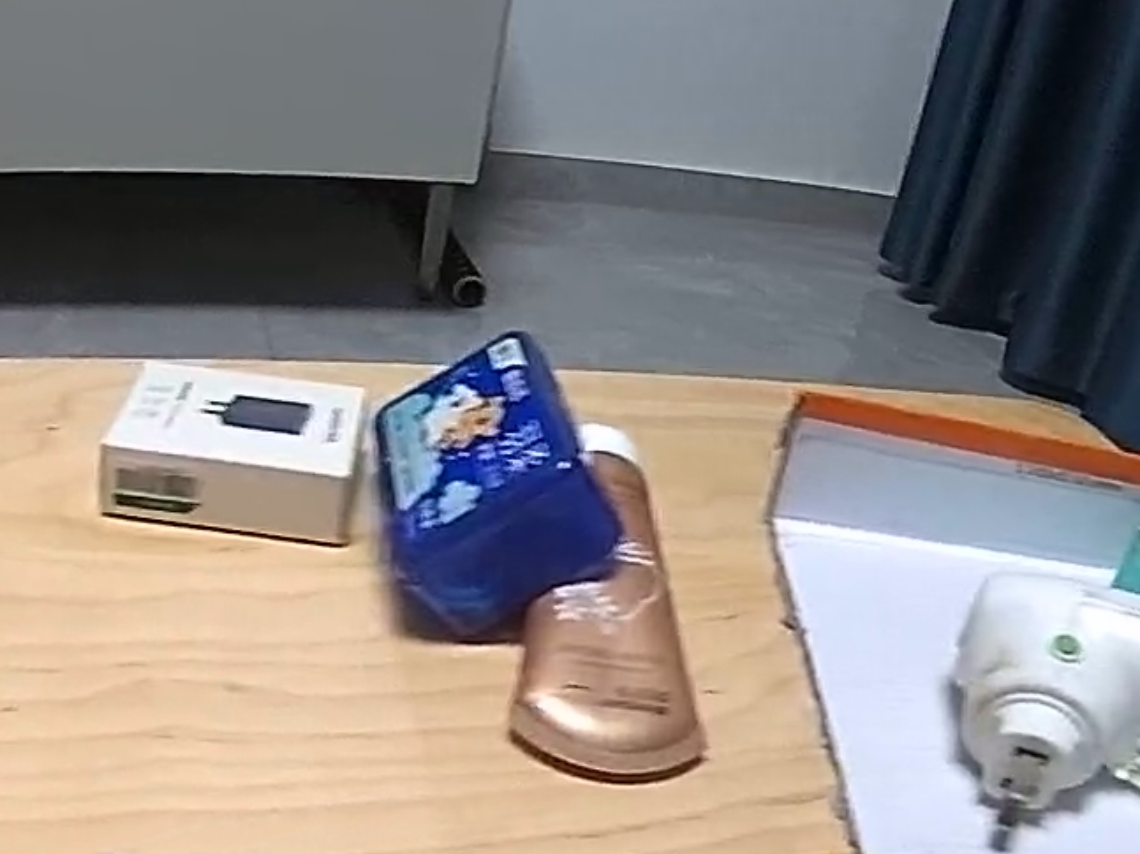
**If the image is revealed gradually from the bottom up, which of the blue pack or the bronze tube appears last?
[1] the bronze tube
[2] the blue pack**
2

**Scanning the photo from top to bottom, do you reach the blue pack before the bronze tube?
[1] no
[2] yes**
2

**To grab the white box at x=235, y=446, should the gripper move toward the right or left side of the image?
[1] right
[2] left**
2

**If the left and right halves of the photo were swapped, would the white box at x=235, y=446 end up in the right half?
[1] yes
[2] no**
1

